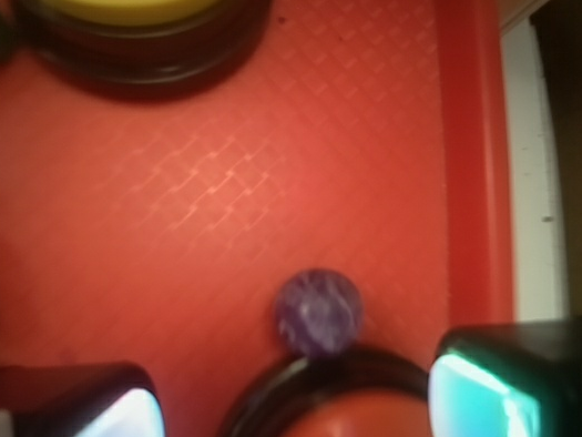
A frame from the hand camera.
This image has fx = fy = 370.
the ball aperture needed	2.4 cm
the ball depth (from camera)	9.9 cm
